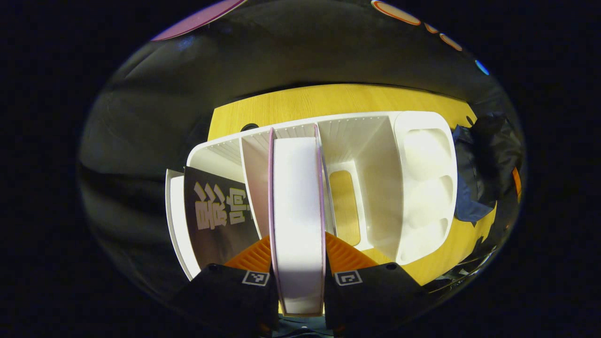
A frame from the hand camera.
less depth (the spot at (190, 92) vs the spot at (216, 245)): The spot at (216, 245).
depth order the spot at (369, 130) vs the spot at (306, 268) - farther: The spot at (369, 130).
viewer distance to the spot at (319, 254): 0.089 metres.
real distance the spot at (319, 254) to the spot at (216, 245): 0.087 metres.
true distance the spot at (333, 94) to the spot at (190, 92): 0.369 metres.
the spot at (333, 94) depth from viewpoint: 0.342 metres.
